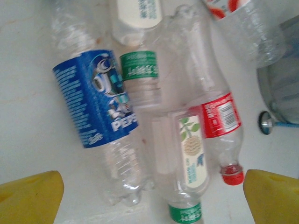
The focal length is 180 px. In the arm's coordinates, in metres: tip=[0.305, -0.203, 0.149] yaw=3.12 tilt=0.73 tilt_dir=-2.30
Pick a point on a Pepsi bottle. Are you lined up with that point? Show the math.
Pepsi bottle: at (96, 100)
Where the gripper would land if it went straight down: (109, 158)
Error right in the picture ≈ -0.014 m
Error up in the picture ≈ 0.049 m
Picture right, in the arm's axes = (cos(yaw), sin(yaw)) = (cos(3.12), sin(3.12)) = (-1.000, 0.022)
Picture up, in the arm's axes = (-sin(yaw), cos(yaw)) = (-0.022, -1.000)
Move = error right × picture right + error up × picture up = -0.014 × (-1.000, 0.022) + 0.049 × (-0.022, -1.000) = (0.013, -0.049) m
Target = tip + move = (0.305, -0.203) + (0.013, -0.049) = (0.318, -0.252) m
Distance to move = √(0.013² + (-0.049)²) = 0.051 m
Lined up (within 0.02 m)? 0.051 ≥ 0.02, so no
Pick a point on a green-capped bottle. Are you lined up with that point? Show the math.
Green-capped bottle: at (189, 158)
Where the gripper would land if it went straight down: (109, 158)
Error right in the picture ≈ 0.084 m
Error up in the picture ≈ -0.007 m
Picture right, in the arm's axes = (cos(yaw), sin(yaw)) = (cos(3.12), sin(3.12)) = (-1.000, 0.022)
Picture up, in the arm's axes = (-sin(yaw), cos(yaw)) = (-0.022, -1.000)
Move = error right × picture right + error up × picture up = 0.084 × (-1.000, 0.022) + (-0.007) × (-0.022, -1.000) = (-0.084, 0.009) m
Target = tip + move = (0.305, -0.203) + (-0.084, 0.009) = (0.221, -0.194) m
Distance to move = √((-0.084)² + 0.009²) = 0.084 m
Lined up (within 0.02 m)? 0.084 ≥ 0.02, so no
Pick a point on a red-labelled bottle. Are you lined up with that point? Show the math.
Red-labelled bottle: at (218, 122)
Where the gripper would land if it went straight down: (109, 158)
Error right in the picture ≈ 0.131 m
Error up in the picture ≈ 0.031 m
Picture right, in the arm's axes = (cos(yaw), sin(yaw)) = (cos(3.12), sin(3.12)) = (-1.000, 0.022)
Picture up, in the arm's axes = (-sin(yaw), cos(yaw)) = (-0.022, -1.000)
Move = error right × picture right + error up × picture up = 0.131 × (-1.000, 0.022) + 0.031 × (-0.022, -1.000) = (-0.132, -0.028) m
Target = tip + move = (0.305, -0.203) + (-0.132, -0.028) = (0.173, -0.231) m
Distance to move = √((-0.132)² + (-0.028)²) = 0.135 m
Lined up (within 0.02 m)? 0.135 ≥ 0.02, so no
